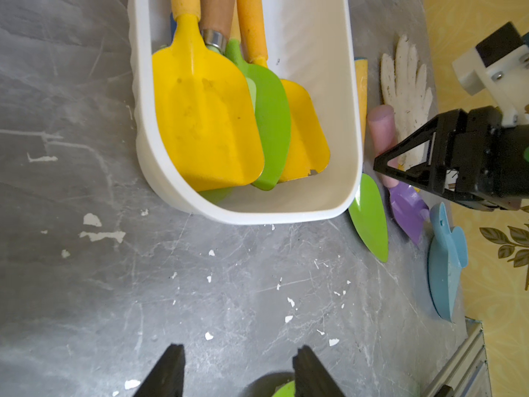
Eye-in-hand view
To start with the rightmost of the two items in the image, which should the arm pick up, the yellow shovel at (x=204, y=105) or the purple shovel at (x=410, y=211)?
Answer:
The purple shovel.
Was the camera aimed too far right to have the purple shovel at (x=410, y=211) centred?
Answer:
No.
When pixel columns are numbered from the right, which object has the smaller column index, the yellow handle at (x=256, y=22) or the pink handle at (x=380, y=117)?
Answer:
The pink handle.
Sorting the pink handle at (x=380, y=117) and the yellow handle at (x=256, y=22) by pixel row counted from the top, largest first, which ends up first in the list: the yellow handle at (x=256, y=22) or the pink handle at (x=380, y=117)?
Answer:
The pink handle.
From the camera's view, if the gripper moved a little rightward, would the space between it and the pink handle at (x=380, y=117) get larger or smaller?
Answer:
Smaller.
